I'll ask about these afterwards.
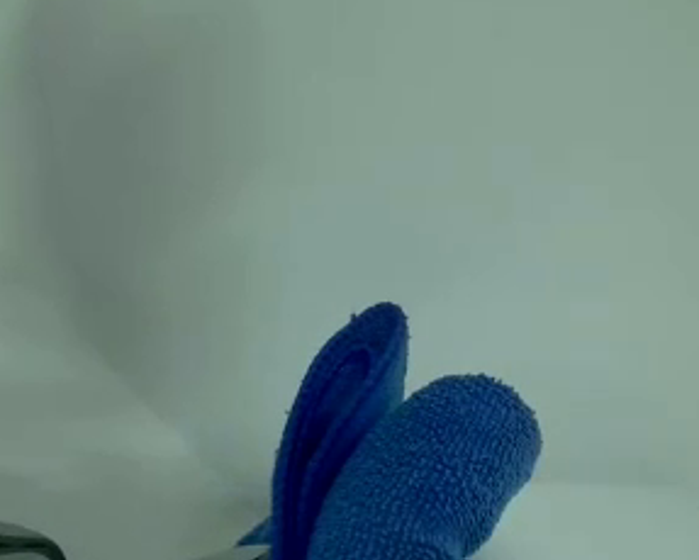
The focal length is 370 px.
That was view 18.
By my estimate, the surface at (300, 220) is 31 centimeters from the camera.
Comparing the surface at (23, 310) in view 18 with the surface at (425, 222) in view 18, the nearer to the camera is the surface at (425, 222) in view 18.
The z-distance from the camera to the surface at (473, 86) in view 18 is 23 centimeters.
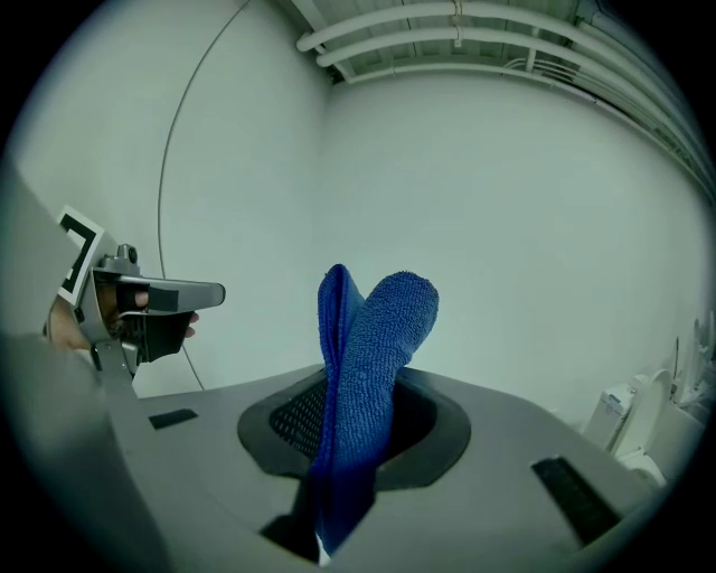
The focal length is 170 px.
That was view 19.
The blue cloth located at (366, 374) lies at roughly 8 centimeters from the camera.
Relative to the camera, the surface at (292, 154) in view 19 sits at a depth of 73 centimeters.
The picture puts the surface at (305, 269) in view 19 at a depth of 95 centimeters.
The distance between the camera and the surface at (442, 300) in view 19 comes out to 72 centimeters.
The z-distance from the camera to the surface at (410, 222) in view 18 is 28 centimeters.
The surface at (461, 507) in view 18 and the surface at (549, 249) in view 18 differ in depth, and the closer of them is the surface at (461, 507) in view 18.
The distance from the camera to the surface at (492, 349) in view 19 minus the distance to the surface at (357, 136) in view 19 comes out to -18 centimeters.
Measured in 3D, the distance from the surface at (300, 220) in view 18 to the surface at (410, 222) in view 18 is 9 centimeters.
